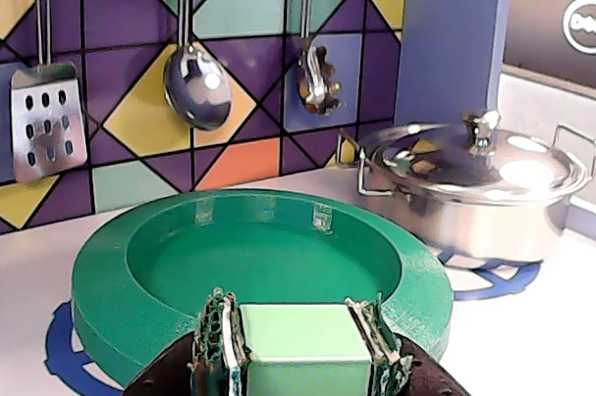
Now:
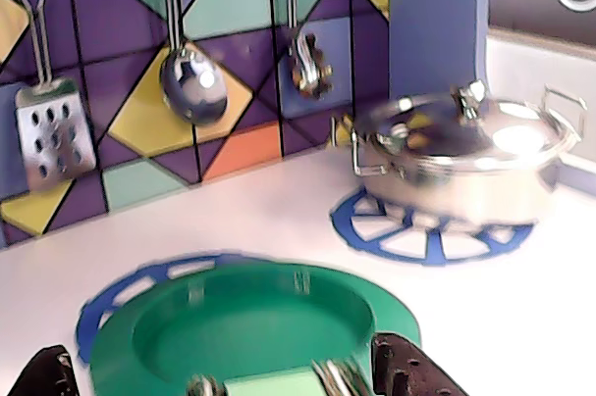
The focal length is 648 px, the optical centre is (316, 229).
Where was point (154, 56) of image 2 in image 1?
[159, 52]
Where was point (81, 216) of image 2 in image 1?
[65, 211]
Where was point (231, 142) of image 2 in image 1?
[229, 151]
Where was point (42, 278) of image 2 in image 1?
[18, 272]
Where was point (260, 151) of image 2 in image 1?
[257, 165]
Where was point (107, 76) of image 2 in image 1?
[108, 68]
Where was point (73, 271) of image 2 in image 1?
[51, 267]
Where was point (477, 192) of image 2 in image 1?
[484, 224]
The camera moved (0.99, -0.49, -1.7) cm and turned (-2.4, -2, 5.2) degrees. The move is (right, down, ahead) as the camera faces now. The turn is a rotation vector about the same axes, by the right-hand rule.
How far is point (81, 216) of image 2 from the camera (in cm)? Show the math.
Match in image 1: (65, 211)
Lens distortion: too large to triangulate
Depth ≈ 37.9 cm
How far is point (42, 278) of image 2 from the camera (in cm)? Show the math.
Match in image 1: (18, 272)
Lens distortion: too large to triangulate
Depth ≈ 32.7 cm
